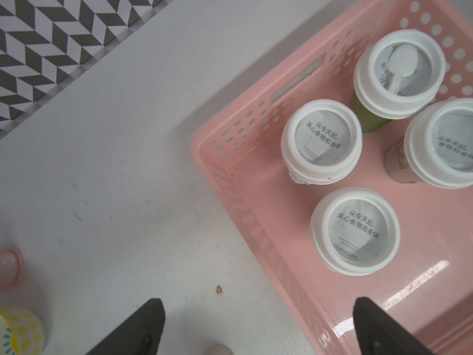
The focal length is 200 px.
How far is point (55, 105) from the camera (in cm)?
32.2
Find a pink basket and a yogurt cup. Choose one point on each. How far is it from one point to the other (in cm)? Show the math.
Pink basket: at (445, 287), depth ≈ 21.8 cm
Yogurt cup: at (321, 138), depth ≈ 18.2 cm
Gap across the image ≈ 20.9 cm
Depth gap = 21.8 - 18.2 = 3.6 cm
Distance = sqrt(gap across the image^2 + depth gap^2) = sqrt(20.9^2 + 3.6^2) = 21.2 cm
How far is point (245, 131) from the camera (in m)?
0.23
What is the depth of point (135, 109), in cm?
30.0
